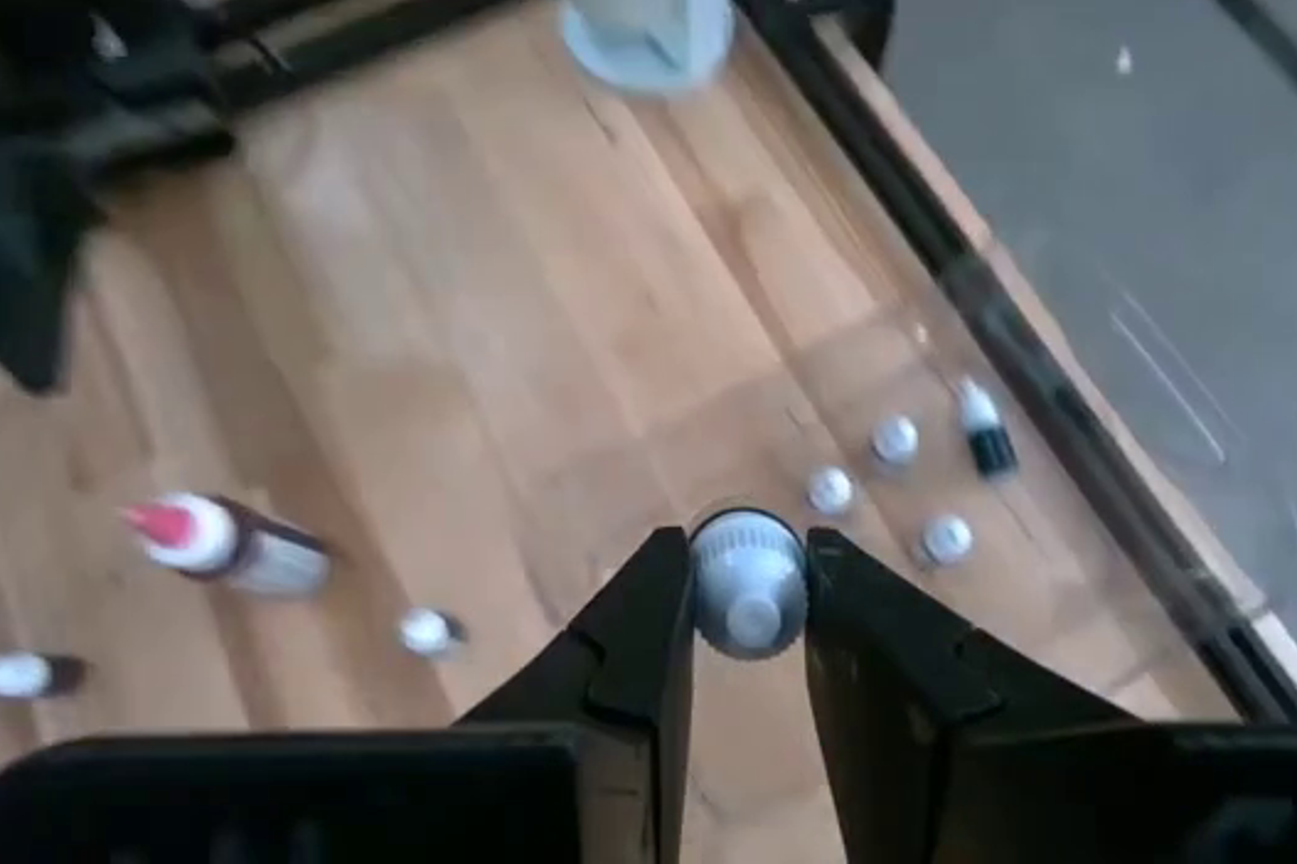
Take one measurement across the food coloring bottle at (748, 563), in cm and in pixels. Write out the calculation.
Real span ≈ 2.0 cm
Opposite edges: (748, 510), (748, 658)
Span in pixels = 658 − 510 = 148 px
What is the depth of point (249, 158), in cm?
46.1
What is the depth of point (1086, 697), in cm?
6.2
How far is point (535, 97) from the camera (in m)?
0.472
